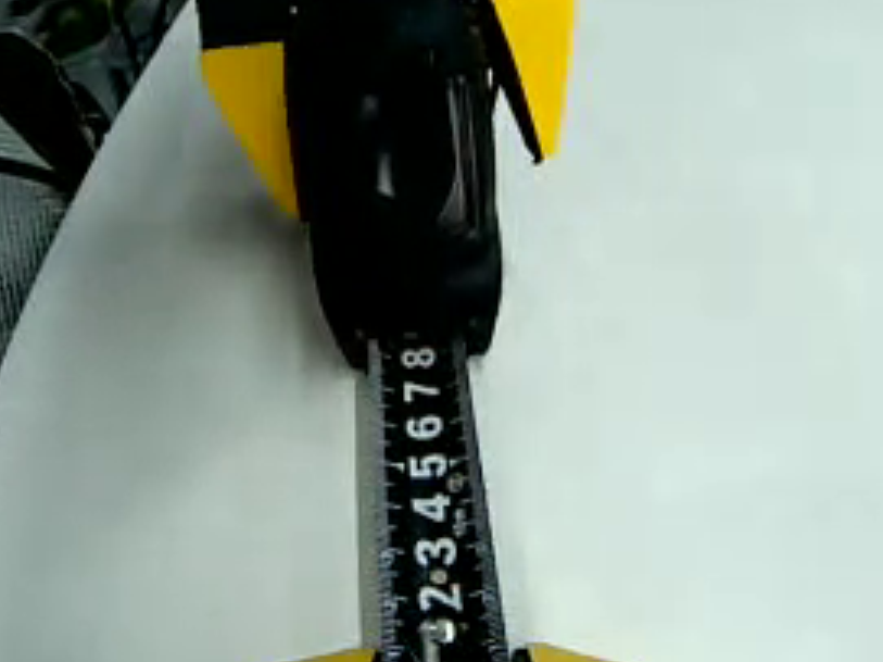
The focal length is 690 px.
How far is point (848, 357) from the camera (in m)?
0.172
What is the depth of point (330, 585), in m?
0.139
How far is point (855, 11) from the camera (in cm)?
33.9
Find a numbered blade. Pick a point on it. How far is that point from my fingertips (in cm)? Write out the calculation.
Where the fingertips would meet: pixel (471, 622), depth ≈ 12.5 cm
Numbered blade: pixel (438, 582), depth ≈ 12.6 cm
Forward = object depth − fingertip depth = 12.6 − 12.5 = 0.1 cm
Right of the fingertips ≈ -0.7 cm
Down from the fingertips ≈ -0.9 cm
Straight-line distance = √(forward² + right² + down²) = √(0.1² + (-0.7)² + (-0.9)²) = 1.1 cm
